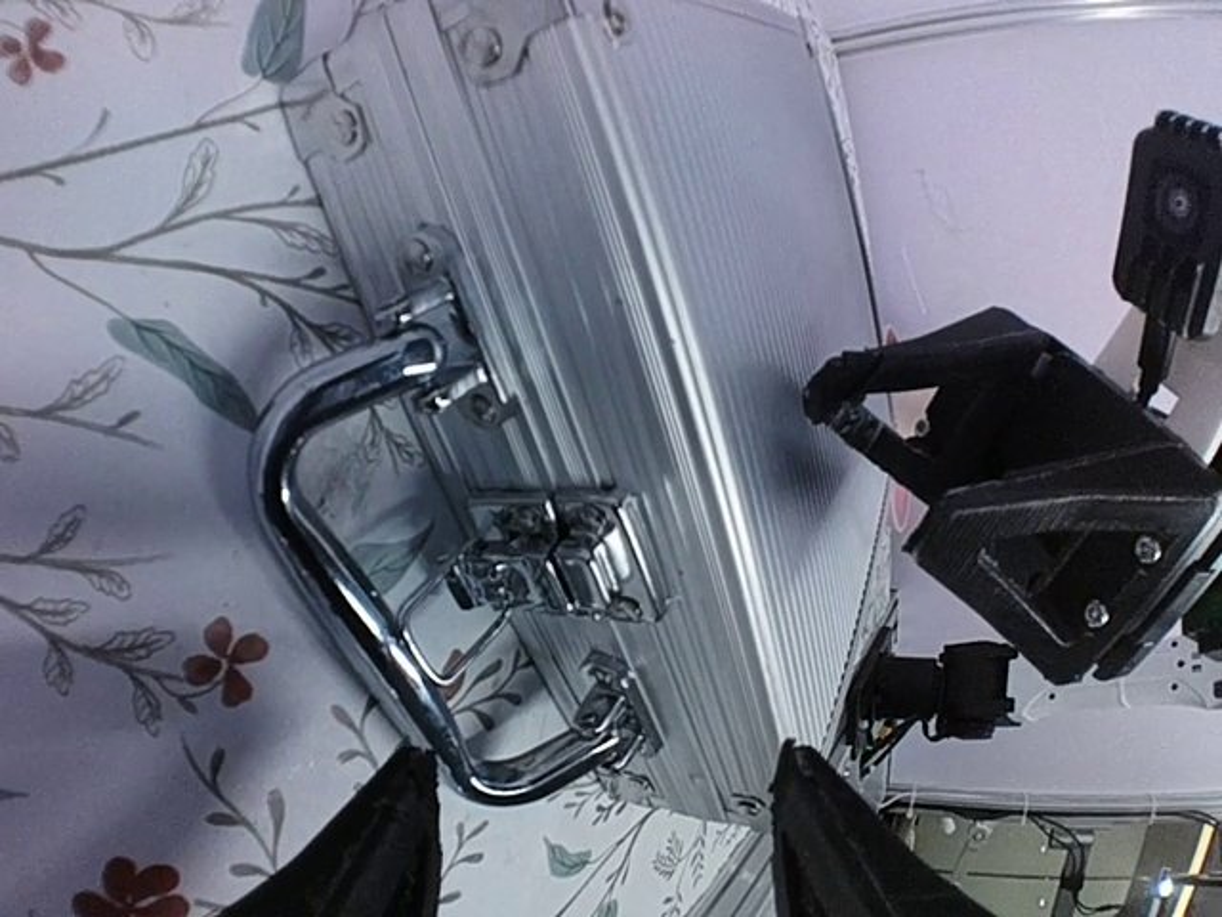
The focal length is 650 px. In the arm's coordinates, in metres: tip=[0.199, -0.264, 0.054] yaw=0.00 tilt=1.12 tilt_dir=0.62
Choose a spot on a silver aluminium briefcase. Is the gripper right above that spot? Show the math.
Silver aluminium briefcase: pixel (587, 199)
Spot straight below the gripper: (434, 733)
Error right in the picture: about -0.017 m (measured in the arm's xy plane; from this camera angle, the point appears right of the landing spot)
Error up in the picture: about 0.085 m
Picture right, in the arm's axes = (cos(yaw), sin(yaw)) = (cos(0.00), sin(0.00)) = (1.000, 0.000)
Picture up, in the arm's axes = (-sin(yaw), cos(yaw)) = (0.000, 1.000)
Move = error right * picture right + error up * picture up = -0.017 * (1.000, 0.000) + 0.085 * (0.000, 1.000) = (-0.017, 0.085) m
New position = tip + move = (0.199, -0.264) + (-0.017, 0.085) = (0.182, -0.179) m
Length of the move = sqrt((-0.017)^2 + 0.085^2) = 0.087 m
Lined up (within 0.02 m)? 0.087 >= 0.02, so no
